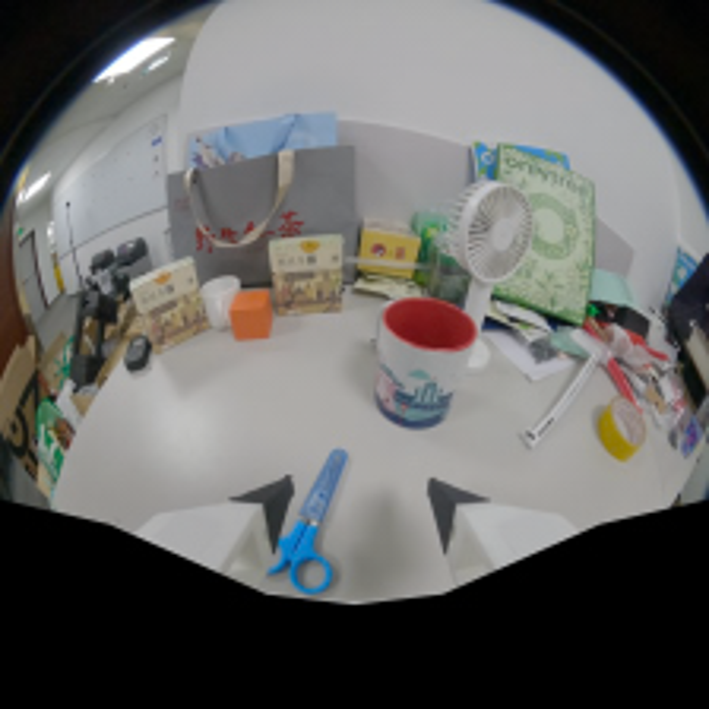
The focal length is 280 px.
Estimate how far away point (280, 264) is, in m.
0.34
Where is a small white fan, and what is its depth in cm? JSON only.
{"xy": [492, 223], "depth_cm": 22.0}
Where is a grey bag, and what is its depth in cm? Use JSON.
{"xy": [226, 216], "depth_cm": 33.4}
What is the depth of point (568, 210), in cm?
30.9
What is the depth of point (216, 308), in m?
0.35
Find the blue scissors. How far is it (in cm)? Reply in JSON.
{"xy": [295, 549], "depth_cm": 16.0}
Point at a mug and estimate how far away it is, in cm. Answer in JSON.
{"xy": [422, 349], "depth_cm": 19.2}
